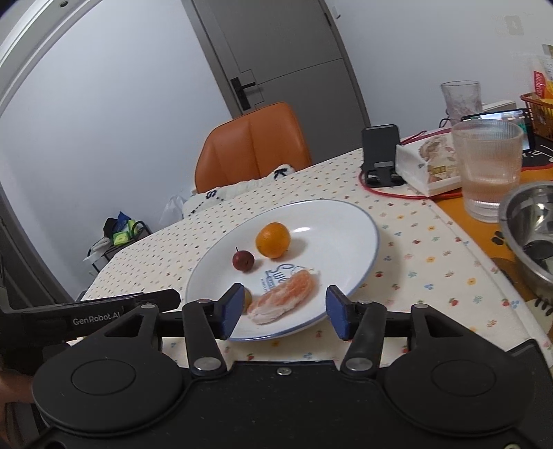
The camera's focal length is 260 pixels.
If the arm reached for the image centre instead of the tissue box near 427,162, which way would it need to shift to reach the tissue box near 427,162, left or right? Right.
Because of the tissue box near 427,162, which side of the frame is the risky lane, right or left? Right.
